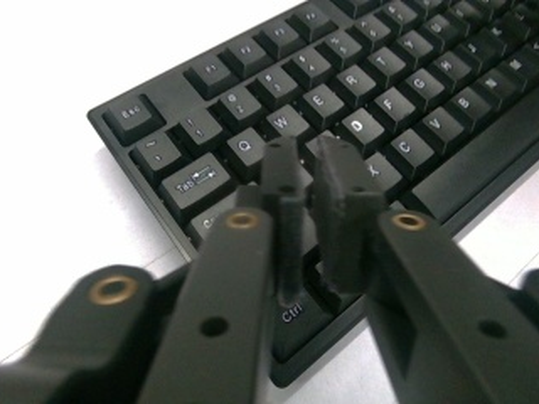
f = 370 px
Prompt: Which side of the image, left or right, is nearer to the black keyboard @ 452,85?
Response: Right.

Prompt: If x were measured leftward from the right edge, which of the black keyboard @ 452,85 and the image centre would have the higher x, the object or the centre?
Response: The centre.

